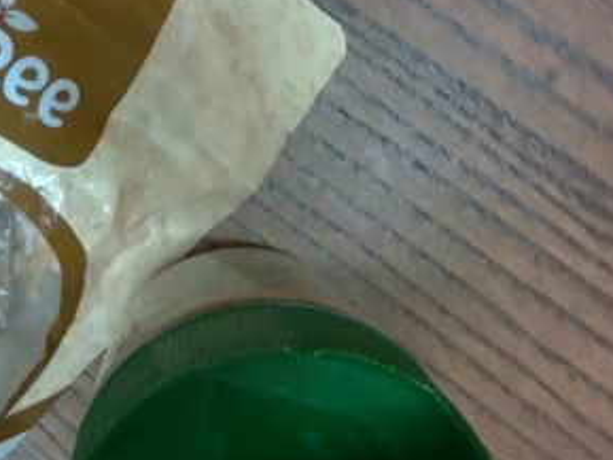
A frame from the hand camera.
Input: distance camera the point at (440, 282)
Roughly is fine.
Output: 183 millimeters
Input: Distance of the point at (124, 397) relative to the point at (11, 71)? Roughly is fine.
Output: 67 millimeters
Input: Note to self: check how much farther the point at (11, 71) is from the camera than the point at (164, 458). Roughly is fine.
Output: 32 millimeters
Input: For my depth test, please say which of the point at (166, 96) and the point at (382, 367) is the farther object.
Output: The point at (166, 96)
